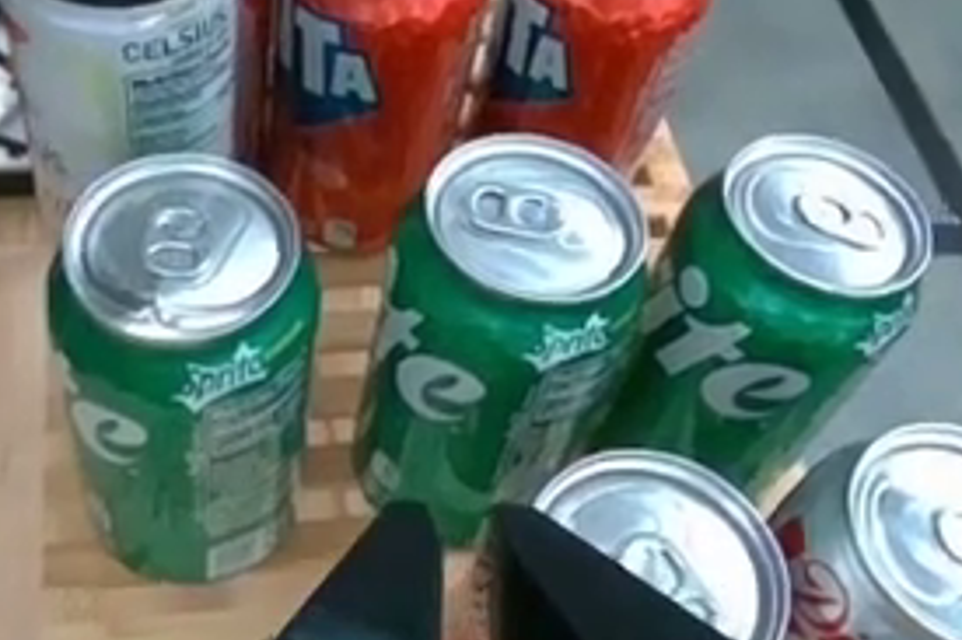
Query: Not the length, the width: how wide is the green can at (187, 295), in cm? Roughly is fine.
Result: Approximately 6 centimetres
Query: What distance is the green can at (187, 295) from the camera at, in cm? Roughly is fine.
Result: Approximately 25 centimetres
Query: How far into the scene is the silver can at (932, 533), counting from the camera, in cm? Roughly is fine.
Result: Approximately 24 centimetres
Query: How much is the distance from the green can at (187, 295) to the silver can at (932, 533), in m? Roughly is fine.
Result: Approximately 0.16 metres
